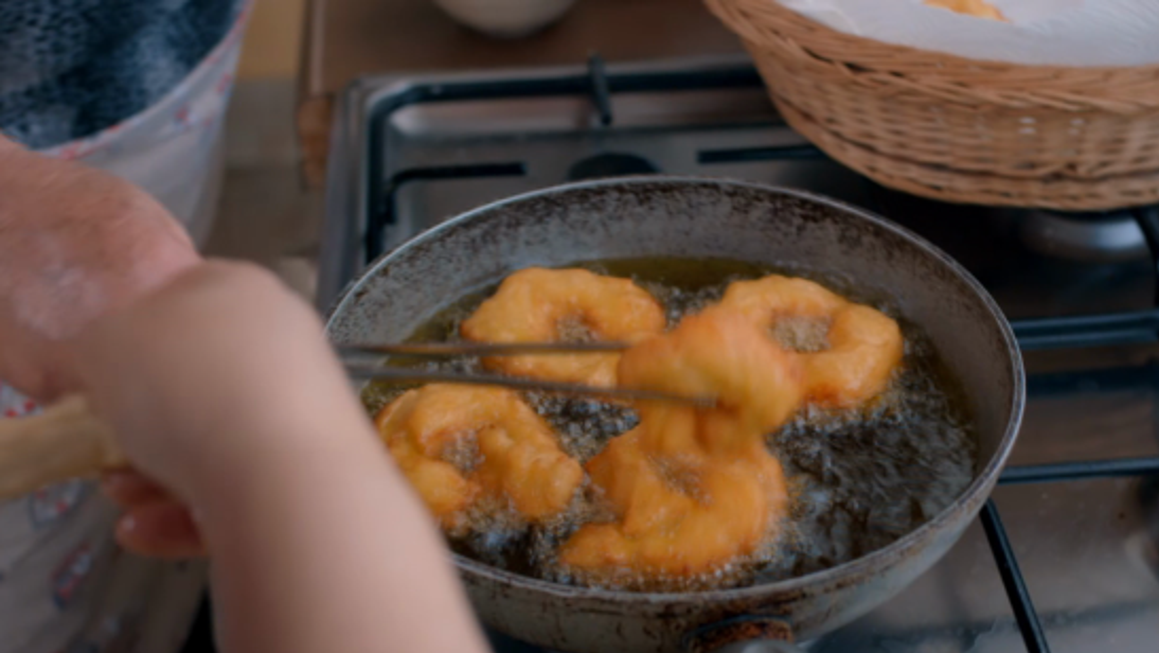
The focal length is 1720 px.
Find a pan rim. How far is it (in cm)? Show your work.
Position in the image: (763, 588)
Edge pixels: (331, 308), (1005, 454)
Size in the image = √((1005 − 331)² + (454 − 308)²) = 690 px
True size ≈ 24.5 cm
Depth = focal length × true size ÷ size in the image = 1720 × 24.5 ÷ 690 = 61.1 cm
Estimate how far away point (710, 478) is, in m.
0.661
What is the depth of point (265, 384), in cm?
46.2
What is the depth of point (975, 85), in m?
0.758
